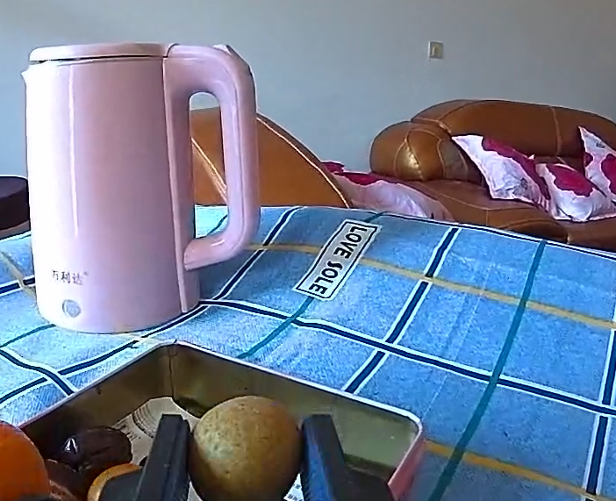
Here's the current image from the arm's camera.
Please tell me whether the point at (185,150) or the point at (264,483) is farther from the camera.
the point at (185,150)
What is the distance between the point at (94,457) and the point at (282,351), measured point to point (cm)? A rough figure will do. Spell it out.
seventeen centimetres
Tell me how far into the scene the point at (94,457) sits, measured from the camera. I need it in cm. A rough figure will do. Spell it out.
twenty centimetres
